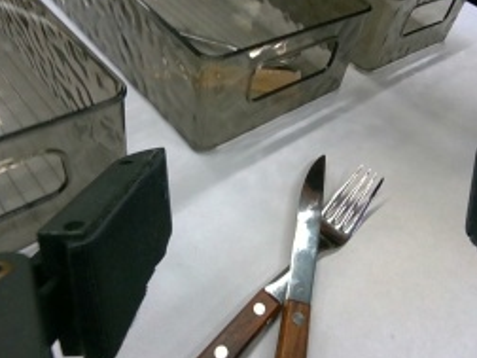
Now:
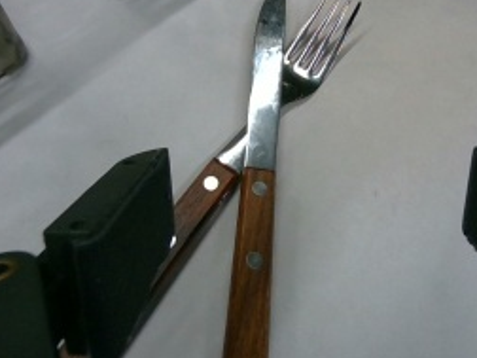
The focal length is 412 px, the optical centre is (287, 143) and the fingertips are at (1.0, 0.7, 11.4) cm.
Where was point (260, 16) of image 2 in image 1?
[307, 178]
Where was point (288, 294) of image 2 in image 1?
out of view
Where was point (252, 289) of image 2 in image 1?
out of view
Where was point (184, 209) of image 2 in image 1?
[236, 328]
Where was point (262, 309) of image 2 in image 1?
out of view
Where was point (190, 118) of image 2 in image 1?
[245, 253]
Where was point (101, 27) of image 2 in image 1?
[186, 175]
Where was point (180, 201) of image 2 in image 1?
[234, 321]
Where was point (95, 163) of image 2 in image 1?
[167, 283]
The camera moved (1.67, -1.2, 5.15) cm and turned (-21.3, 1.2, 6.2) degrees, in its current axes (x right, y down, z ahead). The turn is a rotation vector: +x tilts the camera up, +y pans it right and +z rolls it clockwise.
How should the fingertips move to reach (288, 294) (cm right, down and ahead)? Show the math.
Match in image 1: out of view, so can't triangulate
Depth by eye ≈ 15.8 cm
Right of the camera = (x - centre x) · depth / focal length = (288 - 287) · 15.8 / 412 = 0.0 cm
Down from the camera = (y - centre y) · depth / focal length = (294 - 143) · 15.8 / 412 = 5.8 cm
From the fingertips = (right, down, depth) - fingertips = (0.0, 5.8, 15.8) - (1.0, 0.7, 11.4) = (-1.0, 5.1, 4.4) cm
Between the fingers? no
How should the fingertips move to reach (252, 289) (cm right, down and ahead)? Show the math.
Match in image 1: out of view, so can't triangulate
Depth by eye ≈ 14.7 cm
Right of the camera = (x - centre x) · depth / focal length = (252 - 287) · 14.7 / 412 = -1.2 cm
Down from the camera = (y - centre y) · depth / focal length = (289 - 143) · 14.7 / 412 = 5.2 cm
From the fingertips = (right, down, depth) - fingertips = (-1.2, 5.2, 14.7) - (1.0, 0.7, 11.4) = (-2.2, 4.5, 3.3) cm
Between the fingers? no
